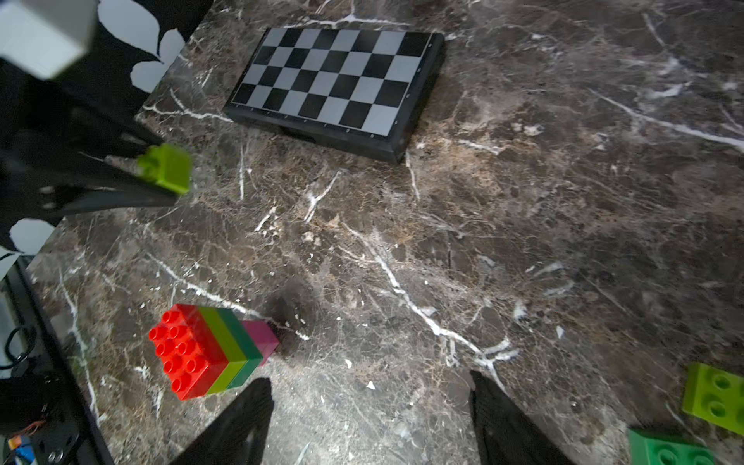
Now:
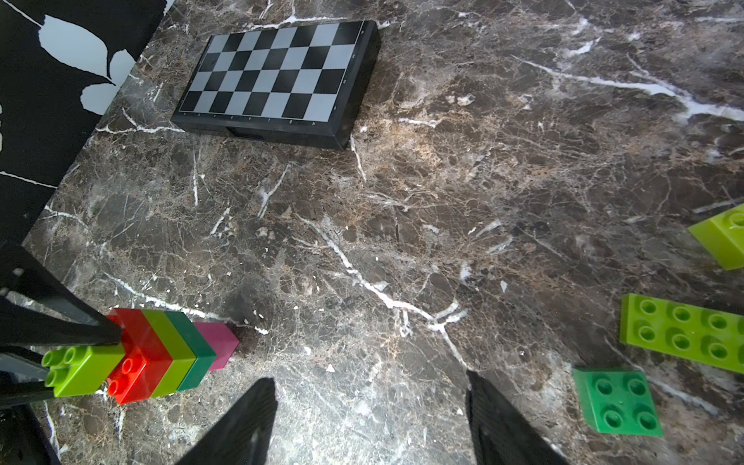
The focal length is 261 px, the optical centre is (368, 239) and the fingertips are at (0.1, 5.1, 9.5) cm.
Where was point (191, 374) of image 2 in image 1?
[240, 375]
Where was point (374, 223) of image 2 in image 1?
[425, 245]
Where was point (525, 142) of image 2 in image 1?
[595, 184]
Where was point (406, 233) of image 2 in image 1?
[459, 260]
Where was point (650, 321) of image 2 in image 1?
[722, 396]
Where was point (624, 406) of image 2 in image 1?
out of view
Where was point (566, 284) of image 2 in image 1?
[628, 341]
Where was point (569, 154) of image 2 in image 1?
[643, 204]
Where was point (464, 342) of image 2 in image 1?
[512, 382]
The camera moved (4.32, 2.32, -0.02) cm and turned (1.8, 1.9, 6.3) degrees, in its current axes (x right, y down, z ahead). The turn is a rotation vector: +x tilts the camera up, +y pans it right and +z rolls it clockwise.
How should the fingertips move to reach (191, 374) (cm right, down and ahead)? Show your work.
In image 1: (240, 375)
Lens distortion: small
With the camera's turn undone = (240, 375) rotated by (-1.8, -1.9, -6.3) degrees = (243, 402)
Shift in x = 243 - 191 = 52 px
Pixels from centre = 243 - 368 = -125 px
Depth = (focal length * move right - pixels from centre * move ahead) / shift = (261 * 4.32 - (-125) * (-0.02)) / 52 = (1127.52 - 2.5) / 52 = 1125.02 / 52 = 21.6 cm
Right of the camera ~ -14.6 cm
Down from the camera ~ 10.5 cm
Offset = (right, down, depth) - fingertips = (-14.6, 10.5, 21.6) - (0.1, 5.1, 9.5) = (-14.7, 5.4, 12.1) cm
Between the fingers? no
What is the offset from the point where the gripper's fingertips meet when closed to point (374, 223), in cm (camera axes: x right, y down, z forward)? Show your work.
In image 1: (425, 245)
Lens distortion: small
With the camera's turn undone = (425, 245) rotated by (-1.8, -1.9, -6.3) degrees = (417, 247)
Shift in x = 417 - 374 = 43 px
Pixels from centre = 417 - 368 = 49 px
Depth = (focal length * move right - pixels from centre * move ahead) / shift = (261 * 4.32 - 49 * (-0.02)) / 43 = (1127.52 - (-0.98)) / 43 = 1128.5 / 43 = 26.2 cm
Right of the camera = (x - centre x) * depth / focal length = (374 - 368) * 26.2 / 261 = 0.6 cm
Down from the camera = (y - centre y) * depth / focal length = (223 - 239) * 26.2 / 261 = -1.6 cm
Offset = (right, down, depth) - fingertips = (0.6, -1.6, 26.2) - (0.1, 5.1, 9.5) = (0.5, -6.7, 16.7) cm
Between the fingers? no
